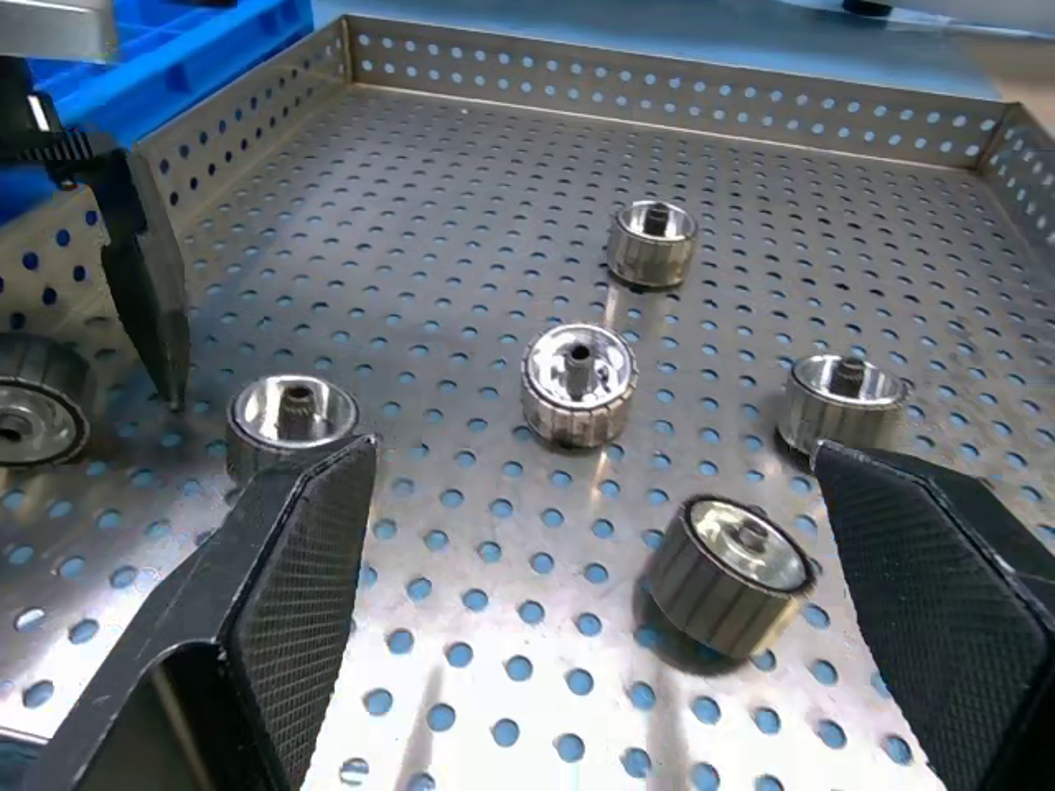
(1) Does a 8 centimetres opening suffice to grasp the metal roller at (731, 577) across its width?
Solution: yes
(2) Depth reading at the metal roller at (731, 577)? (Unit: cm)
Solution: 15 centimetres
